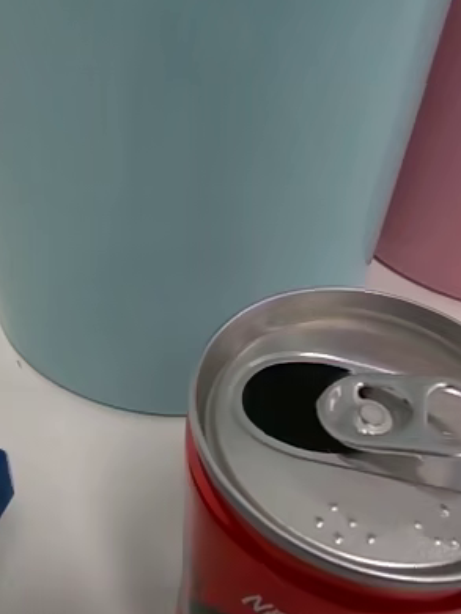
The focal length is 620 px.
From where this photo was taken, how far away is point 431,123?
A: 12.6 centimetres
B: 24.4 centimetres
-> B: 24.4 centimetres
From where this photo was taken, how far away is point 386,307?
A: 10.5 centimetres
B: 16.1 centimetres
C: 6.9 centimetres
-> A: 10.5 centimetres
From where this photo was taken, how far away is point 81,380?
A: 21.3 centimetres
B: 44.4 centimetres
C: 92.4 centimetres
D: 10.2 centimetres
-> A: 21.3 centimetres
